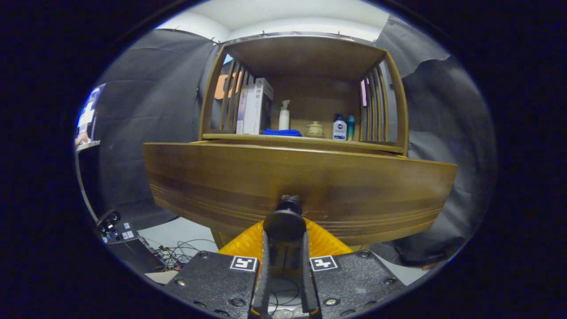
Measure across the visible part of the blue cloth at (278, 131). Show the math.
Real size ≈ 13.7 cm
Edges: (263, 131), (300, 133)
Size in the image = √((300 - 263)² + (133 - 131)²) = 37 px
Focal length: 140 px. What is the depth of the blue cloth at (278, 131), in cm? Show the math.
Distance from the camera = focal length × real size / size in the image = 140 × 13.7 / 37 = 51.8 cm
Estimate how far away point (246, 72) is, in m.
0.520
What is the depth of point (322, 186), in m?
0.133
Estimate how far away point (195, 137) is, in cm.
100.9
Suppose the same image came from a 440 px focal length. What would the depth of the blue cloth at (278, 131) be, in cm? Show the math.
Distance from the camera = focal length × real size / size in the image = 440 × 13.7 / 37 = 162.9 cm
